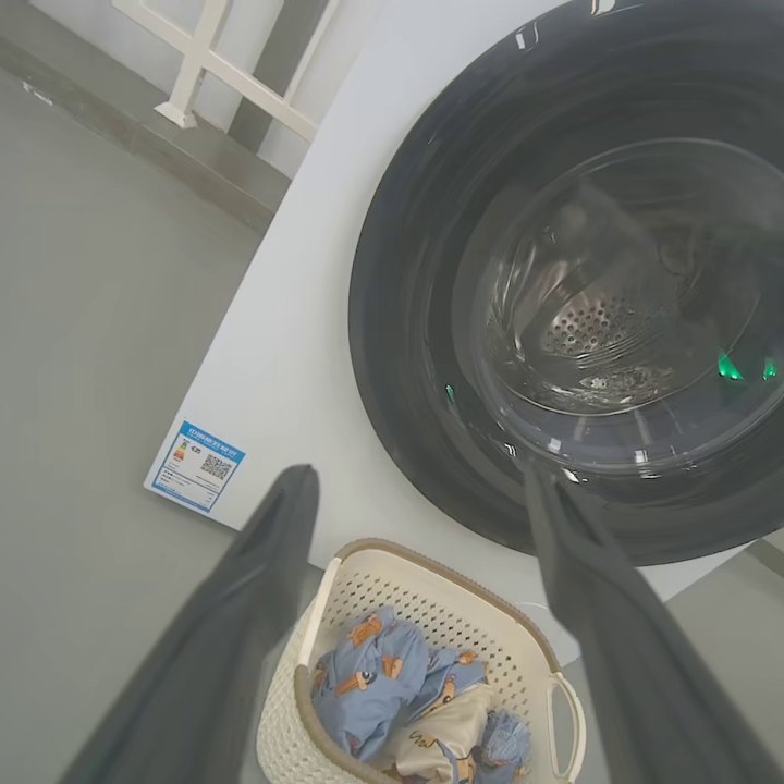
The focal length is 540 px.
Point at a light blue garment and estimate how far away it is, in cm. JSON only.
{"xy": [371, 673], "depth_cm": 51.7}
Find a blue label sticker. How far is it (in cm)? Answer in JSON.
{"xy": [201, 461], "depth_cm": 56.1}
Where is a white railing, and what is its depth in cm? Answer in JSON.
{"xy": [197, 41], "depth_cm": 110.2}
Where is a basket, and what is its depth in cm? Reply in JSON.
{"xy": [380, 575], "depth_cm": 60.0}
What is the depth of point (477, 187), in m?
0.391
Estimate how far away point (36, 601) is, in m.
0.468
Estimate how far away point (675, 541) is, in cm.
54.0
